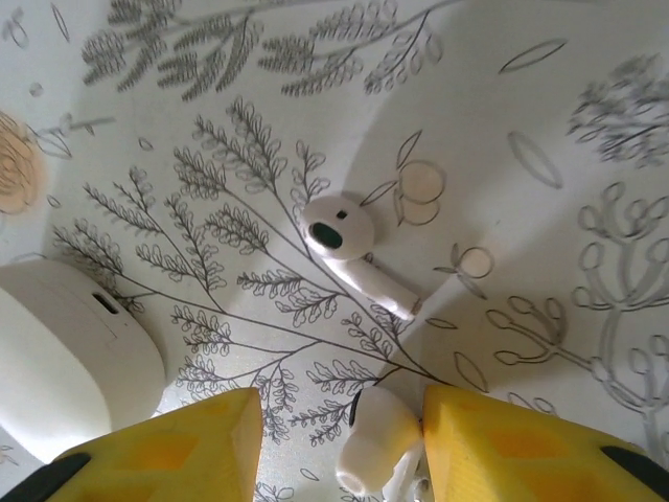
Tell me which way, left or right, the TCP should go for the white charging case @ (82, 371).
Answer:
left
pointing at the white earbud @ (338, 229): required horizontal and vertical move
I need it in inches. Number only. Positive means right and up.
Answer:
[0.0, 1.7]
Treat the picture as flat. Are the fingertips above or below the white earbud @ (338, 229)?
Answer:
below
